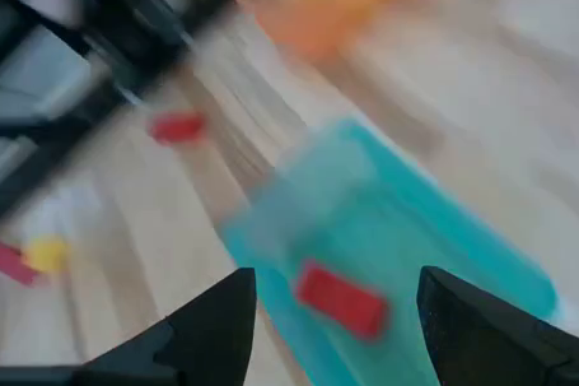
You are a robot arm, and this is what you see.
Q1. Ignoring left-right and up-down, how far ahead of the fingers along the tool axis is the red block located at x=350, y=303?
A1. 14.4cm.

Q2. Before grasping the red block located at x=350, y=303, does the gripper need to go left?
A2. No.

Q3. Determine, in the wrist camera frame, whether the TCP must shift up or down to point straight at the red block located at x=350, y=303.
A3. Down.

